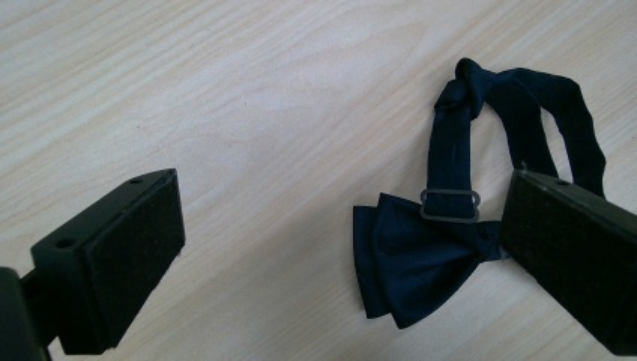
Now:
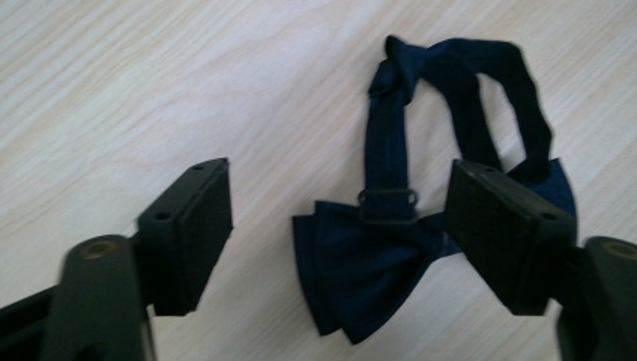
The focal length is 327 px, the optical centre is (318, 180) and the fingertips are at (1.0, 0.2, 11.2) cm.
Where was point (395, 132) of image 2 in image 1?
[461, 141]
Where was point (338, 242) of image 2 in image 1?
[396, 234]
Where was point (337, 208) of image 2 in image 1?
[400, 202]
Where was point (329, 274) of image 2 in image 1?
[385, 261]
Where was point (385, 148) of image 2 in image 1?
[450, 154]
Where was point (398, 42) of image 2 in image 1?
[474, 65]
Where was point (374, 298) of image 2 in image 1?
[424, 289]
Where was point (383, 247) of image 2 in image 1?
[438, 243]
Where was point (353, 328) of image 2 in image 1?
[401, 314]
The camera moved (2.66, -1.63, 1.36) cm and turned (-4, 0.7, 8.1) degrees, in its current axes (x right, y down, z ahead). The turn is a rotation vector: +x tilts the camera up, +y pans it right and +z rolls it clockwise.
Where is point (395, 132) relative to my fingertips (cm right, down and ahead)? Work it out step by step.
Same point in image 1: (461, 141)
Lens distortion: small
Corrected for the turn = (461, 141) rotated by (4, -0.7, -8.1) degrees = (450, 98)
Shift in x = 450 - 395 = 55 px
Pixels from centre = 450 - 318 = 132 px
Depth = (focal length * move right - pixels from centre * move ahead) / shift = (327 * 2.66 - 132 * 1.36) / 55 = (869.82 - 179.52) / 55 = 690.3 / 55 = 12.6 cm
Right of the camera = (x - centre x) * depth / focal length = (395 - 318) * 12.6 / 327 = 3.0 cm
Down from the camera = (y - centre y) * depth / focal length = (132 - 180) * 12.6 / 327 = -1.8 cm
From the fingertips = (right, down, depth) - fingertips = (3.0, -1.8, 12.6) - (1.0, 0.2, 11.2) = (2.0, -2.0, 1.4) cm
Between the fingers? no
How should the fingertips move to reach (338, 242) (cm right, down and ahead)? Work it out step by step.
Same point in image 1: (396, 234)
Lens distortion: small
Corrected for the turn = (396, 234) rotated by (4, -0.7, -8.1) degrees = (396, 200)
Shift in x = 396 - 338 = 58 px
Pixels from centre = 396 - 318 = 78 px
Depth = (focal length * move right - pixels from centre * move ahead) / shift = (327 * 2.66 - 78 * 1.36) / 58 = (869.82 - 106.08) / 58 = 763.74 / 58 = 13.2 cm
Right of the camera = (x - centre x) * depth / focal length = (338 - 318) * 13.2 / 327 = 0.8 cm
Down from the camera = (y - centre y) * depth / focal length = (242 - 180) * 13.2 / 327 = 2.5 cm
From the fingertips = (right, down, depth) - fingertips = (0.8, 2.5, 13.2) - (1.0, 0.2, 11.2) = (-0.2, 2.3, 2.0) cm
Between the fingers? no
